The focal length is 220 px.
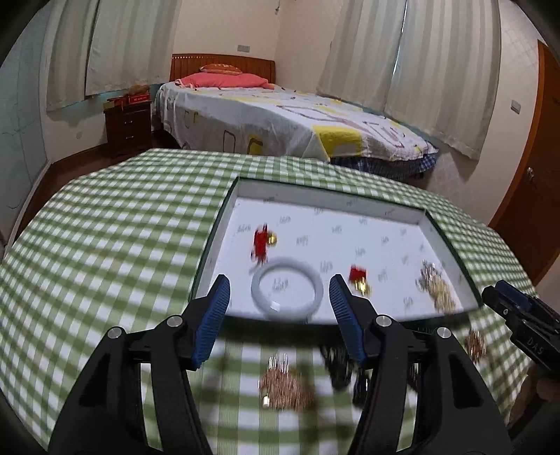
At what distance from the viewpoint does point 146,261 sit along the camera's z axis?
202mm

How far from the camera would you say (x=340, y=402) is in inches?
4.85

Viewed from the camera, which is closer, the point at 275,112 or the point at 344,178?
the point at 344,178

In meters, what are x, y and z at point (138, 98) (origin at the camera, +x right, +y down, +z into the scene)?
(-1.287, -1.155, 1.386)

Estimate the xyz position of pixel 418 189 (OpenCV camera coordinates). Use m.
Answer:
(0.430, -0.112, 0.567)

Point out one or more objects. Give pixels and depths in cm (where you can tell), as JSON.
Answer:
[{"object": "nightstand", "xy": [128, 126], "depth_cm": 143.9}, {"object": "bed", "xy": [280, 112], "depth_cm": 60.9}, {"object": "white bangle", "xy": [287, 261]}, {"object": "shallow white tray", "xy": [315, 195], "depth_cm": 32.1}]

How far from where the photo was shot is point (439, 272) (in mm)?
253

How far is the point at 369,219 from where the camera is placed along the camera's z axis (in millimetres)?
331

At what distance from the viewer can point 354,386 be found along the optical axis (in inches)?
5.31

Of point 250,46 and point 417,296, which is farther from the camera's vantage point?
point 250,46

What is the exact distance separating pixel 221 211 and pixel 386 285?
21.1cm

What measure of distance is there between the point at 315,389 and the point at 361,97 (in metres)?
2.09

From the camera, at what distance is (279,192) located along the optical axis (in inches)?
12.55

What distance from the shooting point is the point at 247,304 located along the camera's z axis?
18.7 centimetres

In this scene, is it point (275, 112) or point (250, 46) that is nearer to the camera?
point (275, 112)

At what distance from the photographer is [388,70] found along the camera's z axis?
1.31 meters

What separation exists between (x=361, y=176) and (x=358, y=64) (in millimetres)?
1711

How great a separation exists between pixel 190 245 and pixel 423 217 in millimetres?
380
